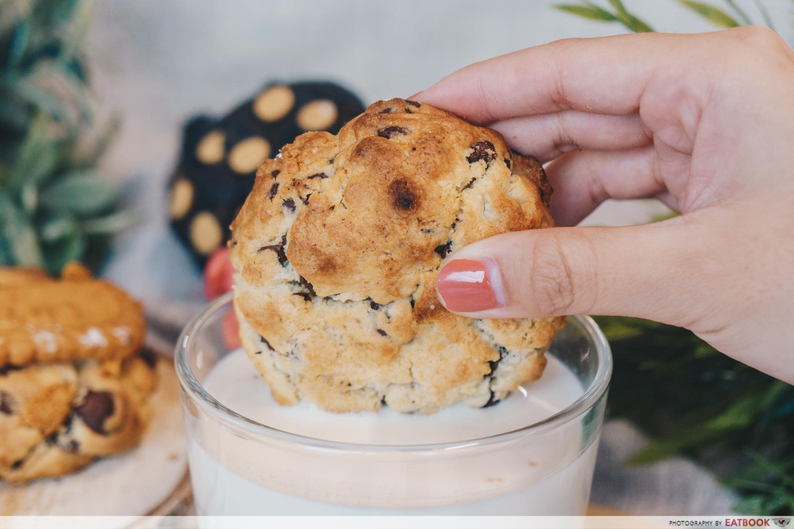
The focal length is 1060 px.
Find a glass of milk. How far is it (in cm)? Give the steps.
Position in the image: (391, 442)
Endpoints: (188, 436), (598, 439)
Size in pixels = √((598 − 188)² + (439 − 436)²) = 410 px
True size ≈ 8.0 cm
Distance = focal length × true size ÷ size in pixels = 1060 × 8.0 ÷ 410 = 20.7 cm
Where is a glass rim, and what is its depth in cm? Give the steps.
Position in the image: (358, 447)
Endpoints: (183, 390), (593, 403)
Size in pixels = √((593 − 183)² + (403 − 390)²) = 410 px
True size ≈ 8.0 cm
Distance = focal length × true size ÷ size in pixels = 1060 × 8.0 ÷ 410 = 20.7 cm
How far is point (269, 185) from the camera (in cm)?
21.4
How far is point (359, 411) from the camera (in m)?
0.220
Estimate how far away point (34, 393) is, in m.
0.279
